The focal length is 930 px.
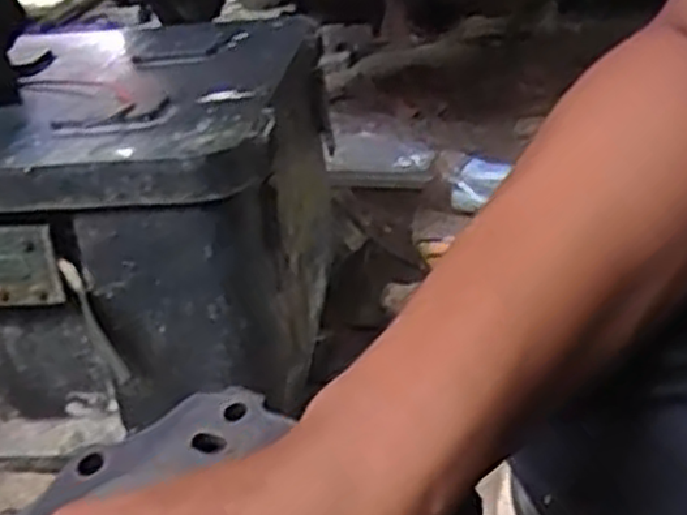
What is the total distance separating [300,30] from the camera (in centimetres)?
79.4

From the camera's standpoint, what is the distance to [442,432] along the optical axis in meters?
0.265

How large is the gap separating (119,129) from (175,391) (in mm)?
171

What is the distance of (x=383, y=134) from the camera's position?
1.301 metres

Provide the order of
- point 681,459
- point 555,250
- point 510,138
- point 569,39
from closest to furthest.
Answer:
point 555,250 → point 681,459 → point 510,138 → point 569,39

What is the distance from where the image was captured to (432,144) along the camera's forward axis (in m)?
1.266

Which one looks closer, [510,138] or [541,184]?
[541,184]

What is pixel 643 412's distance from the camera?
356 millimetres

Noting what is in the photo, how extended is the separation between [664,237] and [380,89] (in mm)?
1256

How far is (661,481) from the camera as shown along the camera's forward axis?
35.1 cm

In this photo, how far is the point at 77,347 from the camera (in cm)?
62.3

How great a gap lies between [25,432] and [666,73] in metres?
0.491

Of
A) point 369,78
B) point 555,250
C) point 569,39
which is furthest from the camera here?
point 569,39

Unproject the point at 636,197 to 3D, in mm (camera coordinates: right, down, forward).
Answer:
(106, -22, 334)

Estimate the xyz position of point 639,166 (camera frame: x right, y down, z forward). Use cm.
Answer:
(10.9, -3.4, 34.0)

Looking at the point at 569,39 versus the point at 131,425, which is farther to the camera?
the point at 569,39

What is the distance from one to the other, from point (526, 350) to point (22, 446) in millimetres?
464

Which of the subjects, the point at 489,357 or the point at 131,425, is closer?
the point at 489,357

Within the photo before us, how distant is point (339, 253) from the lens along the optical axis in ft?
3.162

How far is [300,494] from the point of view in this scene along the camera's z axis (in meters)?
0.251

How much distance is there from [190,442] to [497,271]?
0.148 metres

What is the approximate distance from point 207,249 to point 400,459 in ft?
1.076

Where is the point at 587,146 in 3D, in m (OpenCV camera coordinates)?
(0.091, -0.041, 0.346)
